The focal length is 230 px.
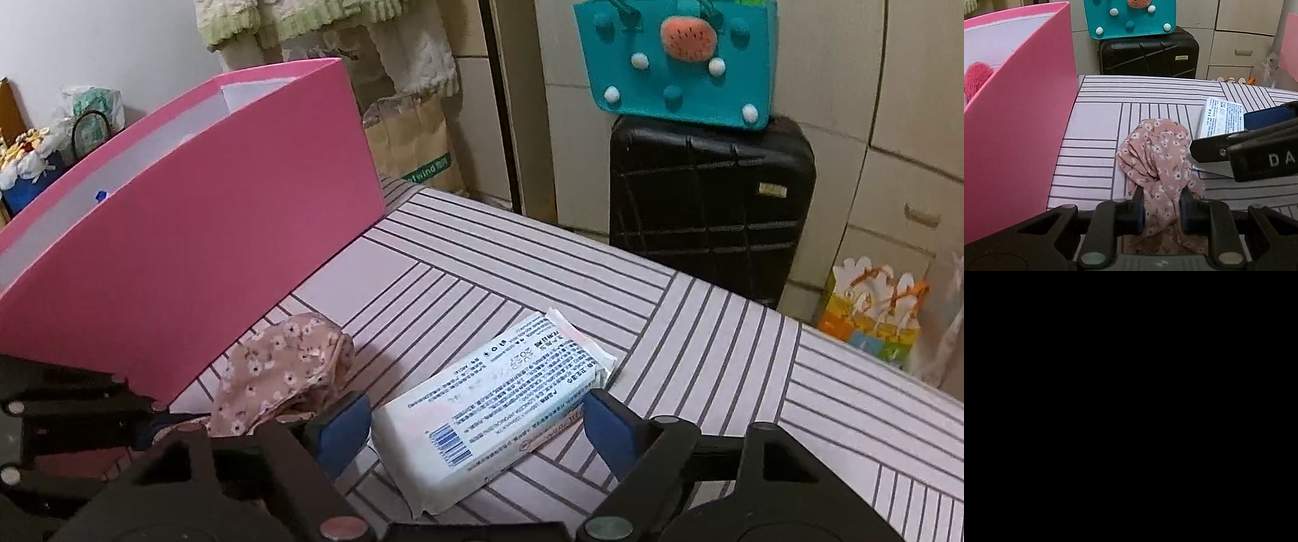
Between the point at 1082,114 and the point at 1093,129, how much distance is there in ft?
0.090

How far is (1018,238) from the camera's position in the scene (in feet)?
0.214

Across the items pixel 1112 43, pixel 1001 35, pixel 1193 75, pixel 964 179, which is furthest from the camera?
pixel 1193 75

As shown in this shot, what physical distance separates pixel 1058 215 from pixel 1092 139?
0.441ft

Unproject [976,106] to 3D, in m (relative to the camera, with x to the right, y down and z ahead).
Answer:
(-0.066, -0.012, 0.083)

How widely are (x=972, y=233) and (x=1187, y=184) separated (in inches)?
4.77

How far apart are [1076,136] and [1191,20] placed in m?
0.888

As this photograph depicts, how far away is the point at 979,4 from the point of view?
72.9cm

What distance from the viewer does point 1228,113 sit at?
0.216 m

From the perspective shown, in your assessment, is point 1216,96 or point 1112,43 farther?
point 1112,43

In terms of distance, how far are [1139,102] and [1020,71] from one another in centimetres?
15.9

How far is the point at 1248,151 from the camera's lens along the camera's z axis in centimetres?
10.2

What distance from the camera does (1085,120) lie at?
0.243m

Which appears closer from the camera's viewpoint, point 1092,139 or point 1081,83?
point 1092,139

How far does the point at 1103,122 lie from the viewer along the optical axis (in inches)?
9.46

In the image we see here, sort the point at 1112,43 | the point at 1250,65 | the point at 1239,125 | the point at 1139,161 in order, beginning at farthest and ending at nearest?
the point at 1250,65
the point at 1112,43
the point at 1239,125
the point at 1139,161

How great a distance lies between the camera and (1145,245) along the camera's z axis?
0.131 meters

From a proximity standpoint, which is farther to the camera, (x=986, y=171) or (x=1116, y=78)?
(x=1116, y=78)

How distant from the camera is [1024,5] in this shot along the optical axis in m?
0.886

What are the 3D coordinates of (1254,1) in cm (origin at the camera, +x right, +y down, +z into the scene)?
(53.8, -61.4, 82.4)

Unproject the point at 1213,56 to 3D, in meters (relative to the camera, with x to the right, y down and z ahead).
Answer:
(0.382, -0.380, 1.023)

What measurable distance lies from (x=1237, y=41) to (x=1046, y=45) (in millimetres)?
1056

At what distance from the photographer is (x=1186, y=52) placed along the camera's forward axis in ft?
2.524
